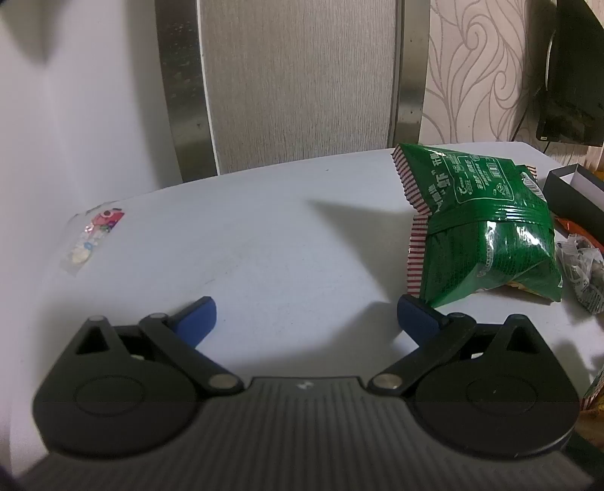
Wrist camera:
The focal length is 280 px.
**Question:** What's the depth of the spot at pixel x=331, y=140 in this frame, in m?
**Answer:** 0.405 m.

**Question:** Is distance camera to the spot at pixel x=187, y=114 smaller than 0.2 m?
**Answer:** No.

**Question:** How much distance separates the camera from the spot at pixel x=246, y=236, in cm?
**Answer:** 21.1 cm.

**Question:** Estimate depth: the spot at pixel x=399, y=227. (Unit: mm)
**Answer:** 218 mm.

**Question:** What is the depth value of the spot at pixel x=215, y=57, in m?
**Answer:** 0.284 m.

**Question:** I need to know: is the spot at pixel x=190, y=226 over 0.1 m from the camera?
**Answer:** Yes.

